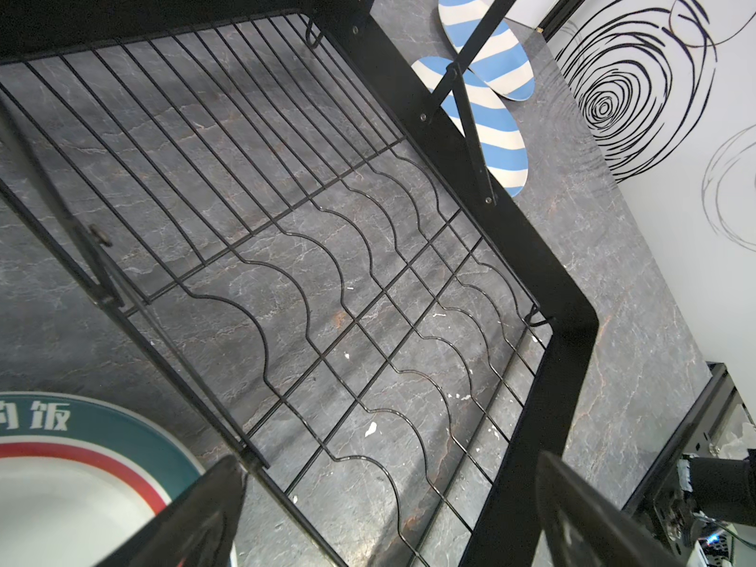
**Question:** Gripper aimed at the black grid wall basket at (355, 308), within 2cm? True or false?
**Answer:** false

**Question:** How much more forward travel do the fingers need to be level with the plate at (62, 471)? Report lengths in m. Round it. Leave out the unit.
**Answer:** 0.04

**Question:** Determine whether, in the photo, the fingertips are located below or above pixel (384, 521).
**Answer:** above

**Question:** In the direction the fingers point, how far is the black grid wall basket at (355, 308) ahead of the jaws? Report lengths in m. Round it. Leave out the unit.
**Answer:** 0.16

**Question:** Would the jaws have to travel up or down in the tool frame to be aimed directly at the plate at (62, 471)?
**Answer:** down

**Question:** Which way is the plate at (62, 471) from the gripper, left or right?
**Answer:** left

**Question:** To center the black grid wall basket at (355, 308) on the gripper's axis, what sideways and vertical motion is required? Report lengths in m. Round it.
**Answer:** left by 0.03 and down by 0.04

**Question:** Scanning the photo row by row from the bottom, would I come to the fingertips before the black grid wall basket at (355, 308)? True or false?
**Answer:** true

